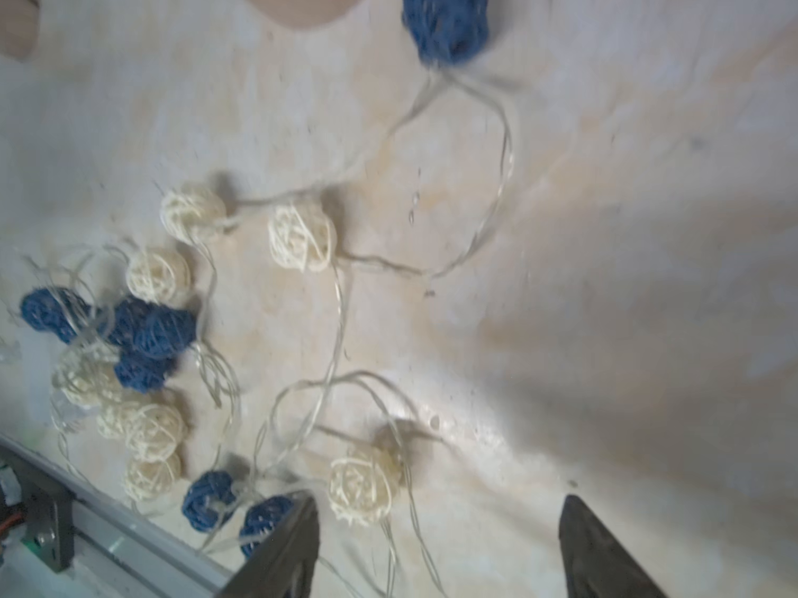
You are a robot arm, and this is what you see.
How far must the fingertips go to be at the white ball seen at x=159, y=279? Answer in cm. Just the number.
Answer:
19.7
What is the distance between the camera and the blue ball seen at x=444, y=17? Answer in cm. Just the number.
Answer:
10.8
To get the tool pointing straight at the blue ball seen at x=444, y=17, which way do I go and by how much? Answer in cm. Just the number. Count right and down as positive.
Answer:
0.0, -11.2
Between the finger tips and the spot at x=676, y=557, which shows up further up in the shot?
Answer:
the finger tips
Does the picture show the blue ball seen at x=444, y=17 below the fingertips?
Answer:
no
